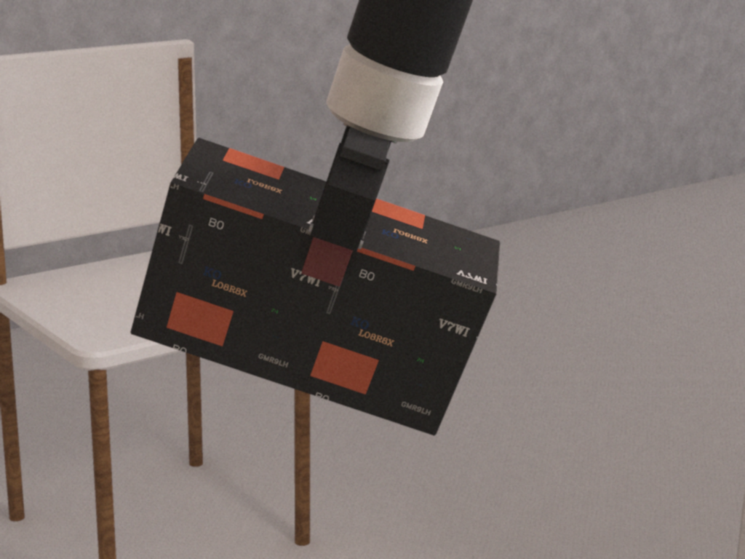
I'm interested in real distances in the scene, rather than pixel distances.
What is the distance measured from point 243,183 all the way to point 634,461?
2.104m

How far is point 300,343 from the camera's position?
0.739m

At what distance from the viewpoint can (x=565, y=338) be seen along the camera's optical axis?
3348 mm

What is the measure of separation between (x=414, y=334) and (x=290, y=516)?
178.5 cm

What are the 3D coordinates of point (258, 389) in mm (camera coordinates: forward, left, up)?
(3010, 261, -253)

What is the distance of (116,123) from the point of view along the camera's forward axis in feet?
7.675

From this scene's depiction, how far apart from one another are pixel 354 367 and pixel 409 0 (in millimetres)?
208

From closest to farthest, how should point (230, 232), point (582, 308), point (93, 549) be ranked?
point (230, 232) → point (93, 549) → point (582, 308)

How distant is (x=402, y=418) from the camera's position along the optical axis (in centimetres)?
75.6

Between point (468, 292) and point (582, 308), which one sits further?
point (582, 308)

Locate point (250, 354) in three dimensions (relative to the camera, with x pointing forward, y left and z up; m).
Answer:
(0.747, 0.069, -0.043)

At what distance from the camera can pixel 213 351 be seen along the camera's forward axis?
74.9 cm

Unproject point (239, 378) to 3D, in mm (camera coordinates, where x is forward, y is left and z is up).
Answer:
(3068, 310, -232)

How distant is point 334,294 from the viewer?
2.367 feet

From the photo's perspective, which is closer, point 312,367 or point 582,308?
point 312,367

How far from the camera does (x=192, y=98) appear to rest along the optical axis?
7.904ft

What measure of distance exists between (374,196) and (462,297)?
0.090 meters

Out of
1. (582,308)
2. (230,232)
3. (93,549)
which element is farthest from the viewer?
(582,308)

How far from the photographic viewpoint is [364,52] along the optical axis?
2.243 feet

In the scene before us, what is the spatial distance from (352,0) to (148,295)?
3.088 m

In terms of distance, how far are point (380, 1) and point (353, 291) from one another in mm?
156

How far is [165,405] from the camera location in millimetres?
2917

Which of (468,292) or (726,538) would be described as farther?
(726,538)
